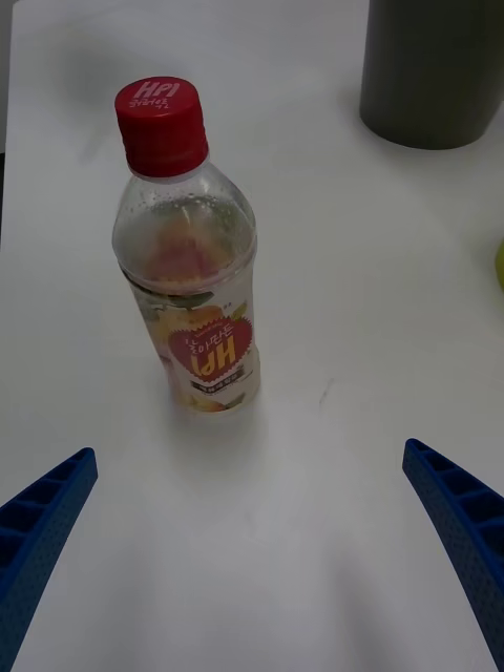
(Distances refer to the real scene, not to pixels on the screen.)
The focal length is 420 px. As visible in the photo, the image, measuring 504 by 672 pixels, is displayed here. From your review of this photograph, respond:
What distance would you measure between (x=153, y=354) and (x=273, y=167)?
0.856ft

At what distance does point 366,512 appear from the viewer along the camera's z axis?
0.831 feet

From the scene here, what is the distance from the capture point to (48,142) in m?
0.486

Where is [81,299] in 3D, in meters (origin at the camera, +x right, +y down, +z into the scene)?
(-0.141, -0.033, 0.349)

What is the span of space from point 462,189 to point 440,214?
0.052 m

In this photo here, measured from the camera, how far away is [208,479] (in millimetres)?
262

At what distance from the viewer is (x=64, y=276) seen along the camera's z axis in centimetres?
36.5

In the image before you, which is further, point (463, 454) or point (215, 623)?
point (463, 454)

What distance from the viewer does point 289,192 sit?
1.401 ft

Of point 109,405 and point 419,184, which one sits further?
point 419,184

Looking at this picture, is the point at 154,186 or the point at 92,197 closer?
the point at 154,186

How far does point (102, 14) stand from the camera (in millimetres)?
685

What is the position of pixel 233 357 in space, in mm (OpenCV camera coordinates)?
(-8, 11, 240)

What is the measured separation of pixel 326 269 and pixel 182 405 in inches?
6.95

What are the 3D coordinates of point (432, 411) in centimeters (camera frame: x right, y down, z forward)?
(13.2, 5.1, 29.4)

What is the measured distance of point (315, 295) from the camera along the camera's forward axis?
351 millimetres

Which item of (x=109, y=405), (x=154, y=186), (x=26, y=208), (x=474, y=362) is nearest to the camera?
(x=154, y=186)

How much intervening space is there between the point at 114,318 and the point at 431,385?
0.825 feet

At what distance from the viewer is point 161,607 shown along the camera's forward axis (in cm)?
22.3

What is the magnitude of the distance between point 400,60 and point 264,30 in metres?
0.345

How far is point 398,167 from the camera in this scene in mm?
452

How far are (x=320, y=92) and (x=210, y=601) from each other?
1.900 feet

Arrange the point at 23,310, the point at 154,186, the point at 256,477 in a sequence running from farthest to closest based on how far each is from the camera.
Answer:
the point at 23,310 > the point at 256,477 > the point at 154,186
